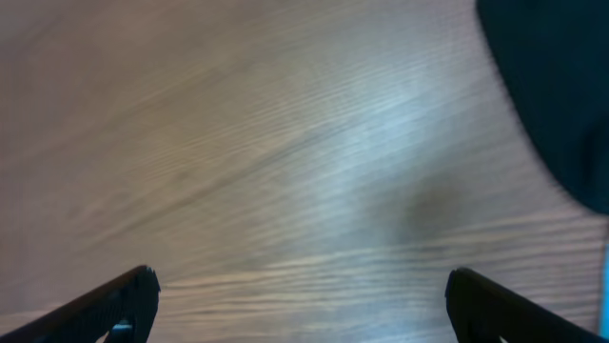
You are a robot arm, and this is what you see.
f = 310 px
Question: After going 30 centimetres forward, am I still short of the black garment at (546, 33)? (Y/N)
Answer: N.

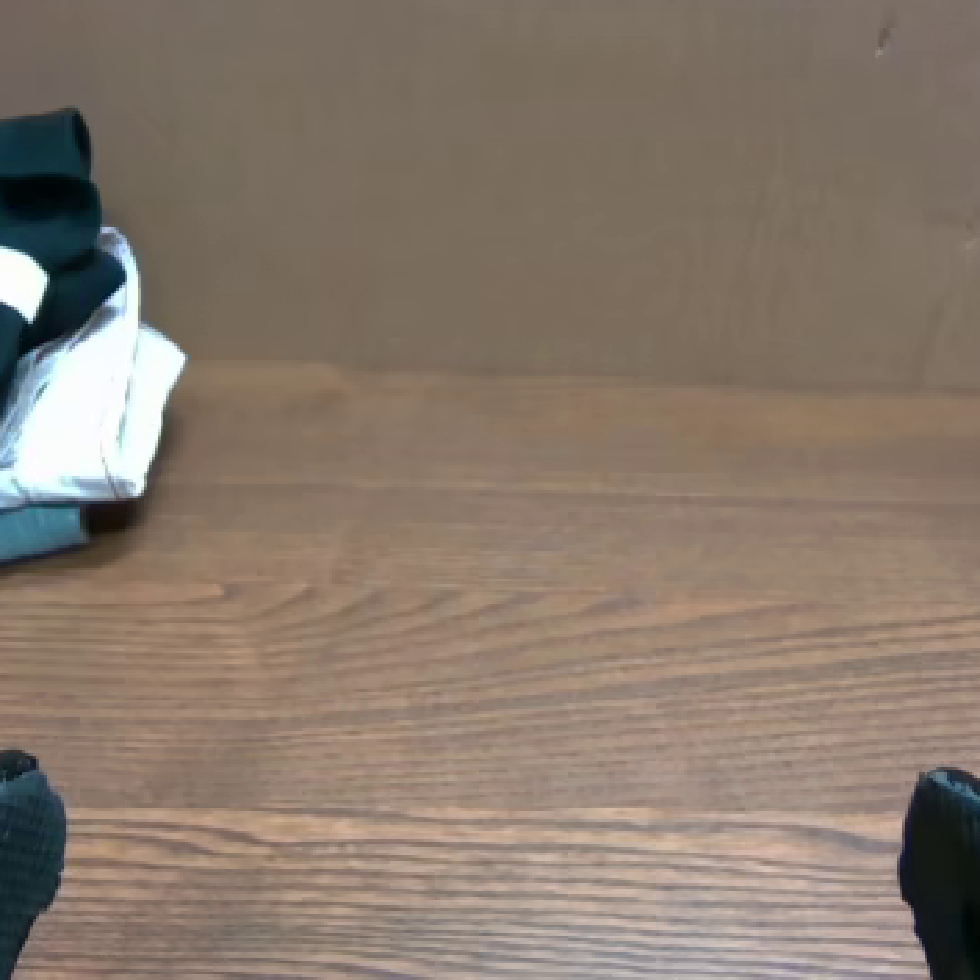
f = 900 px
Question: After going 13 centimetres forward, am I still short of the blue fabric at (15, 535)? (Y/N)
Answer: Y.

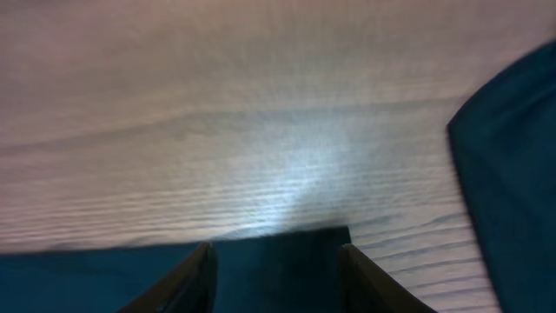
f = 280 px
Question: After going 20 centimetres forward, am I still short of the black garment at (502, 125)? (Y/N)
Answer: N.

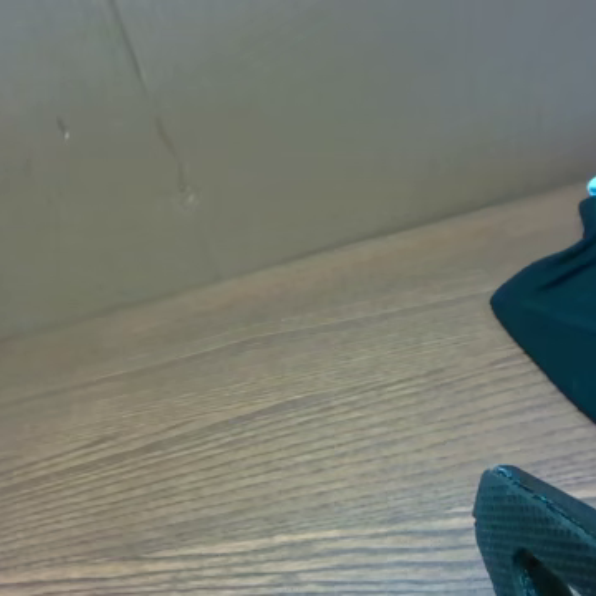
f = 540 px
Question: After going 10 centimetres forward, am I still short of the black garment at (576, 313)? (Y/N)
Answer: Y.

